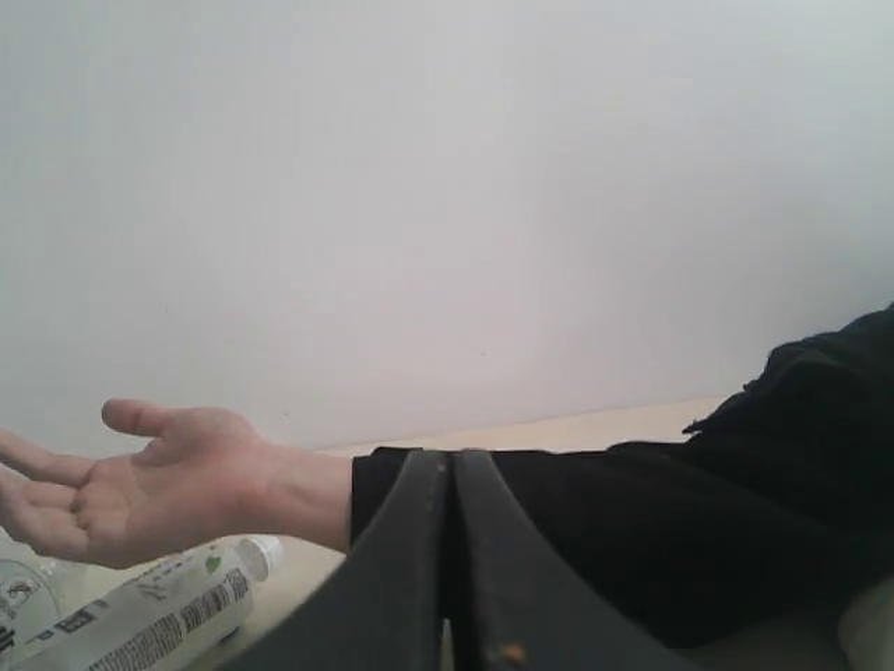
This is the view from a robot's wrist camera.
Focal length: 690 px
Input: How much should the hand move up or down, in its own frame, to line up with the white-labelled bottle at (147,612)? Report lengths in centimetres. Return JSON. Use signs: + is down.
Output: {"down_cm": 23.9}
Input: Measured only along the gripper's pointing direction, how far away from the fingertips is the white-labelled bottle at (147,612)? Report lengths in centimetres. Return JSON.
Output: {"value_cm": 22.4}
Input: Is the white-labelled bottle at (147,612) left or right of the robot hand? Return JSON.
Output: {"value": "left"}
